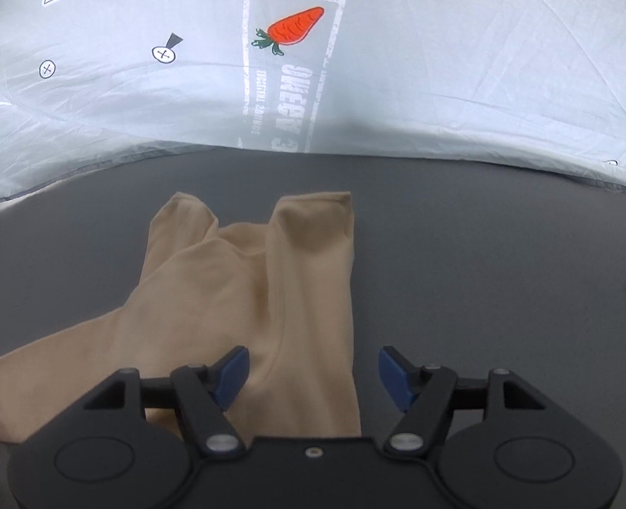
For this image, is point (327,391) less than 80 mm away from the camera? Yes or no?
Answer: No.
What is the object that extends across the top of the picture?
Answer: It is a whitish, thin plastic-like sheet or bag printed with a carrot and lettering.
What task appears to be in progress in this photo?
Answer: The gripper appears to be positioned to pick up or fold a piece of fabric.
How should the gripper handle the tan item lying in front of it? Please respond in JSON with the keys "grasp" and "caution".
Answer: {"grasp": "Pinch a raised fold or edge between the two fingertips.", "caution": "Lift slowly, as the item is soft and may change shape or slip."}
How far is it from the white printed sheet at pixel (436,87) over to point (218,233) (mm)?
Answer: 248 mm.
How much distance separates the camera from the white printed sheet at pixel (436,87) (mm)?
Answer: 264 mm.
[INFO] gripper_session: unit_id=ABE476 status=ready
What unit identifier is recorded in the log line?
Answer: The recorded unit identifier is ABE476.
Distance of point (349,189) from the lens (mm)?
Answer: 317 mm.
